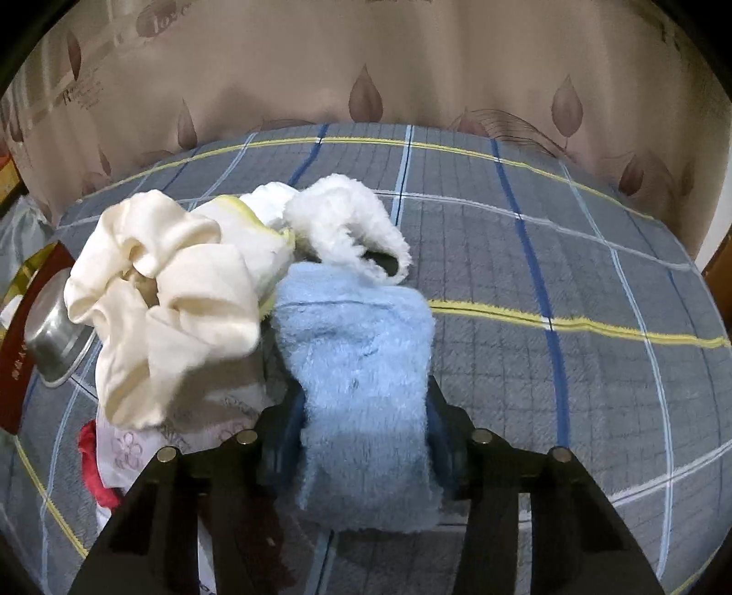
**Question:** So which is further, pixel (303, 148) or pixel (184, 326)?
**Answer:** pixel (303, 148)

**Question:** Out of pixel (304, 419) and pixel (516, 422), which one is the farther away?
**Answer:** pixel (516, 422)

**Question:** Camera-wise, pixel (154, 314) or pixel (408, 294), which is closer?
**Answer:** pixel (154, 314)

**Question:** how far away is pixel (350, 206) from pixel (304, 419)
**Answer:** 103 mm

**Question:** How far back from the lens is pixel (350, 206)?
**Answer:** 137 mm

